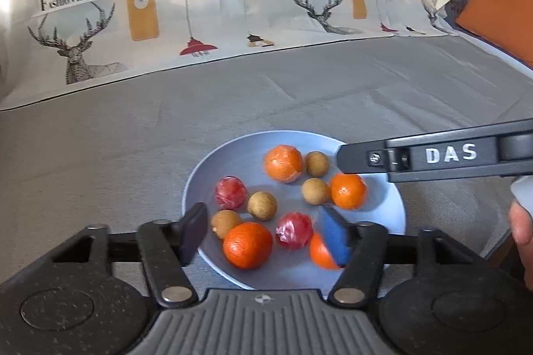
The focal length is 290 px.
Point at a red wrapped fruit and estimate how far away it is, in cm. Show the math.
Location: (295, 230)
Edge pixels: (276, 226), (312, 235)
Span in the image = √((312 − 276)² + (235 − 226)²) = 37 px
Actual span ≈ 3.0 cm
Depth = focal length × actual span ÷ span in the image = 290 × 3.0 ÷ 37 = 23.5 cm
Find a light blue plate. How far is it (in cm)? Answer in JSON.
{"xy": [210, 159], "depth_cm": 28.7}
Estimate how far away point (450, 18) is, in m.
1.11
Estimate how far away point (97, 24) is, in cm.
49.7
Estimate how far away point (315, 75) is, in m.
0.51
